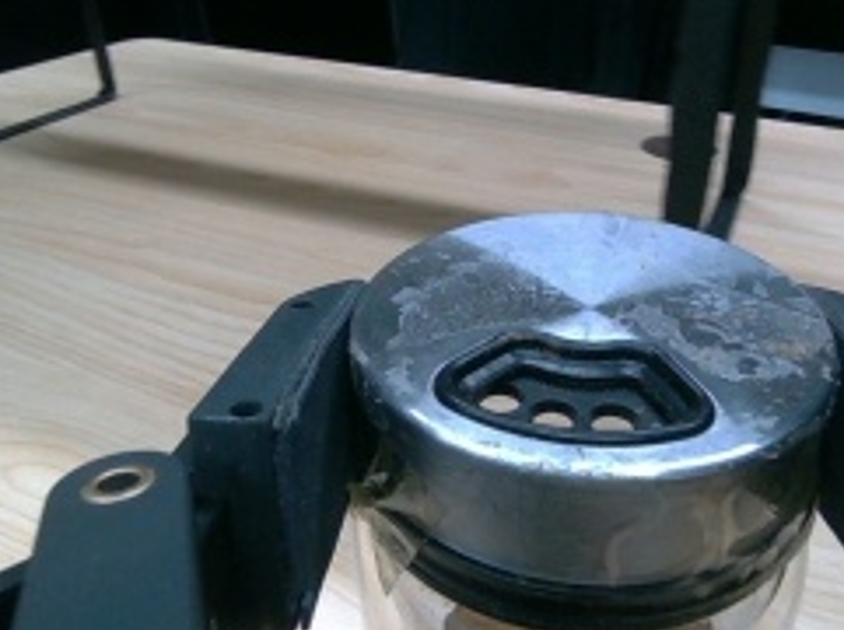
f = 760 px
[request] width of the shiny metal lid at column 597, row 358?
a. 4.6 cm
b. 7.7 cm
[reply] a
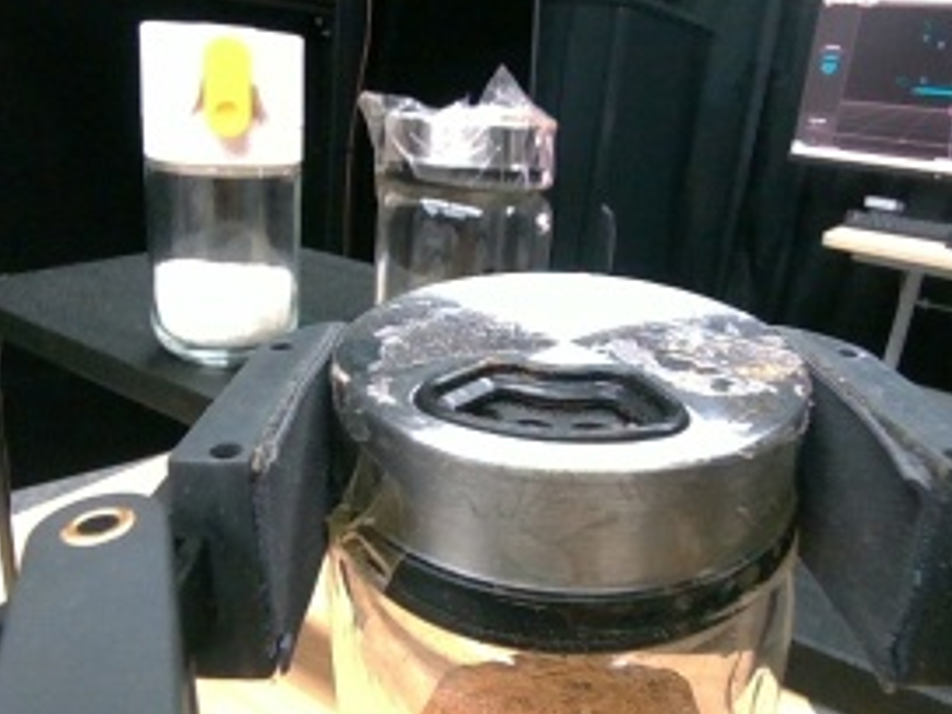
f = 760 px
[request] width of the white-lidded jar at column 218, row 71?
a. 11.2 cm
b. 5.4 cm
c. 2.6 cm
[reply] b
